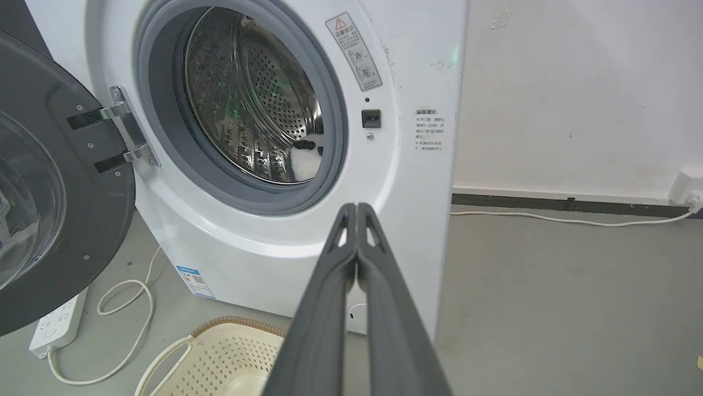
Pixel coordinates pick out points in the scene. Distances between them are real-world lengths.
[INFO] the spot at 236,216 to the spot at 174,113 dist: 210 mm.
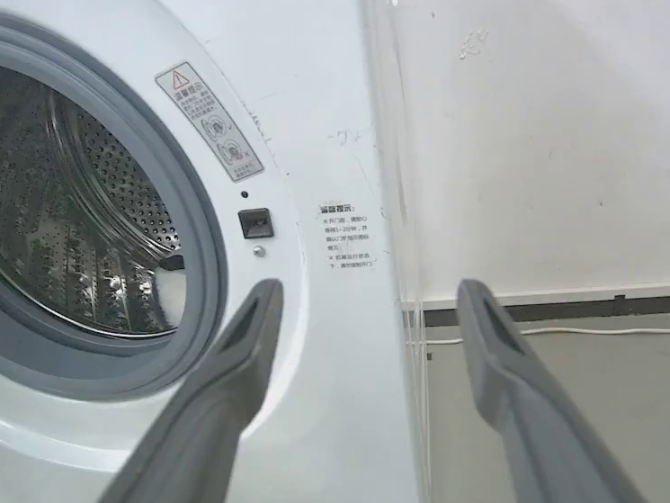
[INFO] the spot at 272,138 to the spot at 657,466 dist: 689 mm.
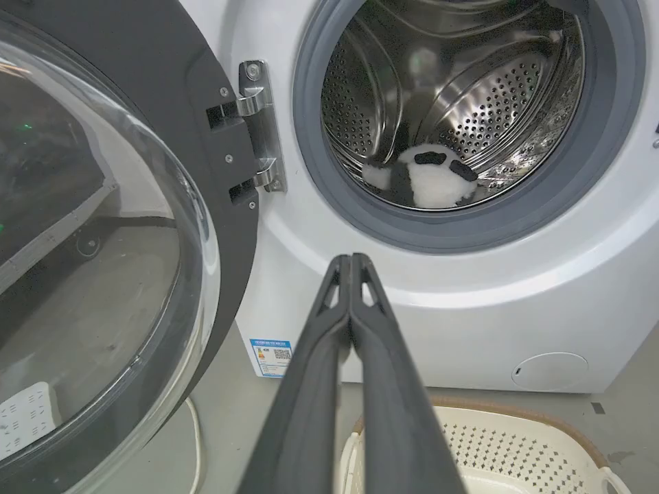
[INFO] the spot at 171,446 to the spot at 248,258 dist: 423 mm.
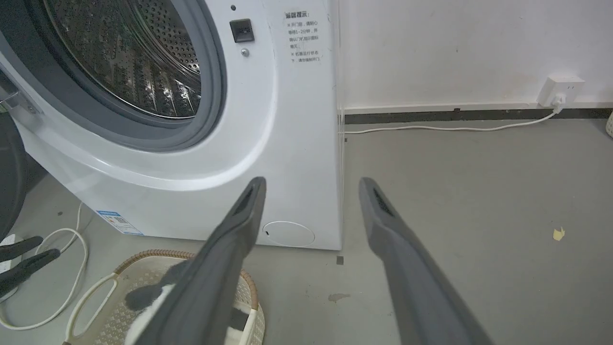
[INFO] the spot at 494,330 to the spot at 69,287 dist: 1024 mm.
